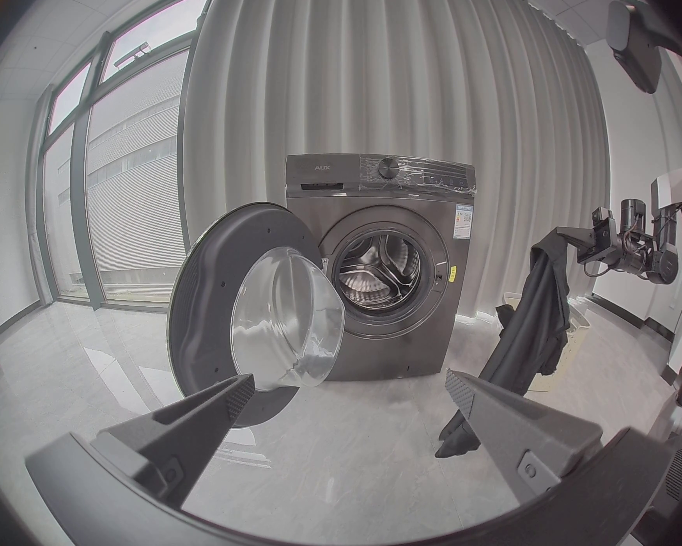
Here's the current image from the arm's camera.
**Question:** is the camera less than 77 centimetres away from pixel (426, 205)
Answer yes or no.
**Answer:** yes

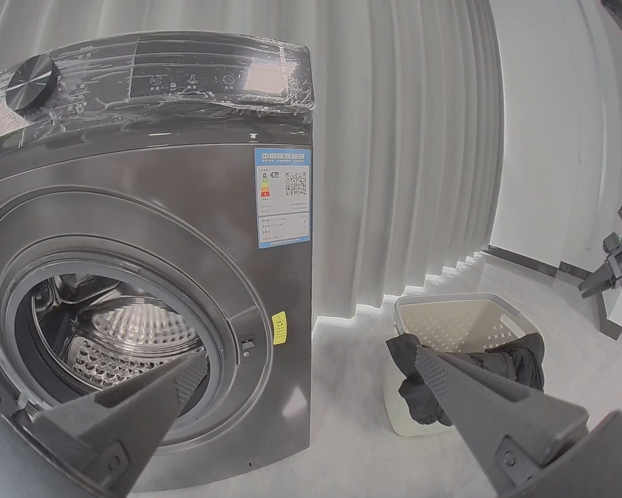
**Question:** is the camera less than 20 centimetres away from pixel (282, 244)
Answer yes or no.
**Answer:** no

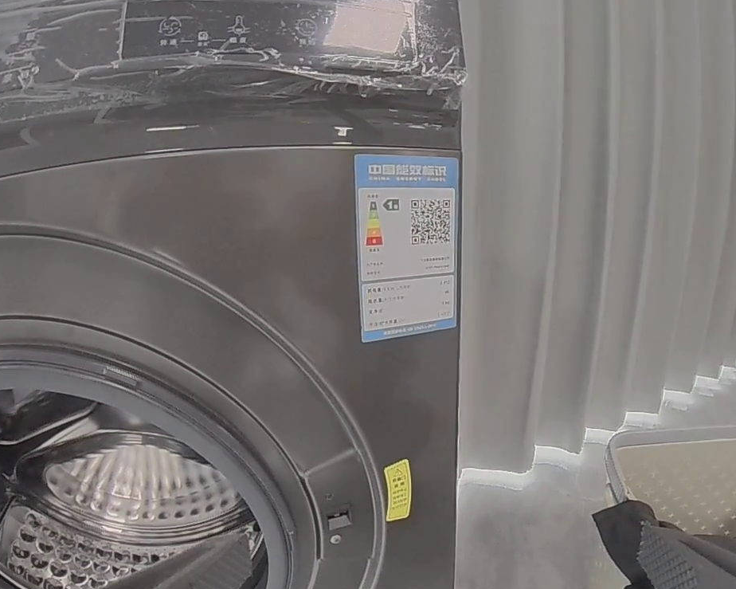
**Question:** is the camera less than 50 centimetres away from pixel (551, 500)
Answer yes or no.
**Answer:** no

